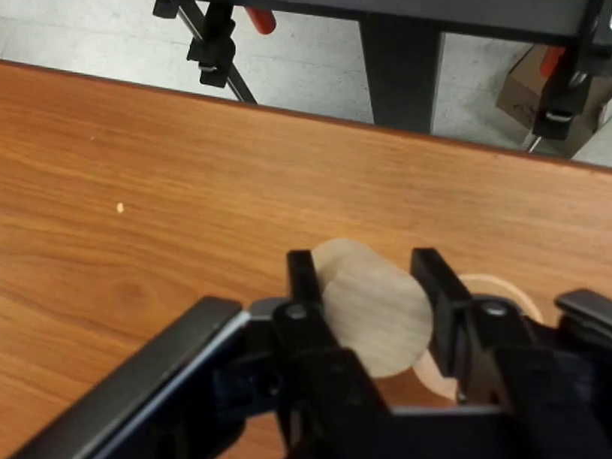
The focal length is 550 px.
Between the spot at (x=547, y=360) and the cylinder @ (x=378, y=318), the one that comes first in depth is the spot at (x=547, y=360).
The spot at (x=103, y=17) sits 1.261 m from the camera.
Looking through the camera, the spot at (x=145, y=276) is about 0.302 m away.
